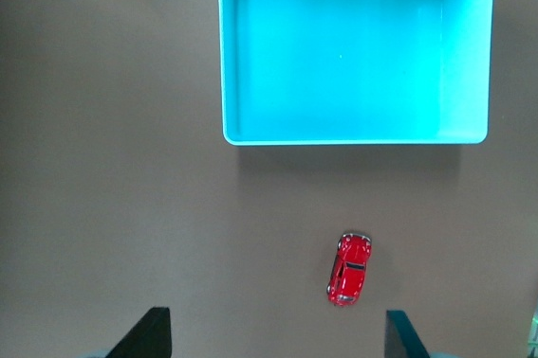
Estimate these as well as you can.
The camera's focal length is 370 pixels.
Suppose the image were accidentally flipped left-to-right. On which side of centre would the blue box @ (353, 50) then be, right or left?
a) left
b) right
a) left
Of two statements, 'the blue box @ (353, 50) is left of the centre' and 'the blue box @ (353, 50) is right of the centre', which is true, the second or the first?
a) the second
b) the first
a) the second
